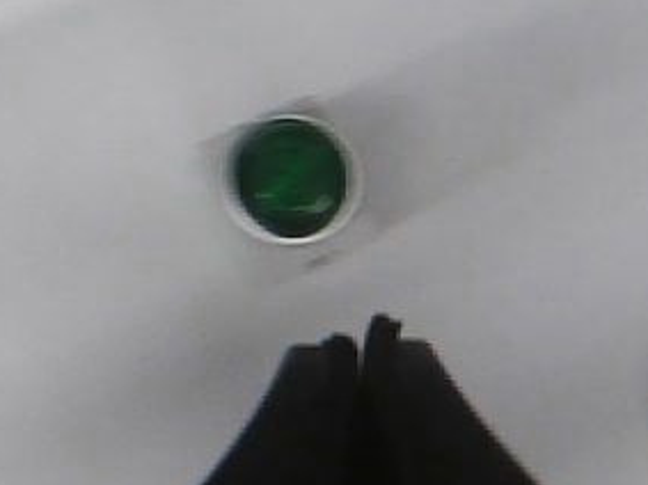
Operator: Give me the range from the camera to the point at (113, 177). I need it in cm. Just the number.
Robot: 29.4
Operator: i need the depth for the point at (623, 154)
I need it in cm. Just the number.
Robot: 30.4
Operator: Compared with the point at (374, 293), is the point at (328, 374) farther from the camera? Return a boolean.
Robot: False
Operator: From this vantage point, how far off is the point at (92, 191) (cm)? Just the number.
Robot: 29.3
Operator: Could you estimate how far the point at (241, 97) is from the camera (cm)? Just the number.
Robot: 29.7
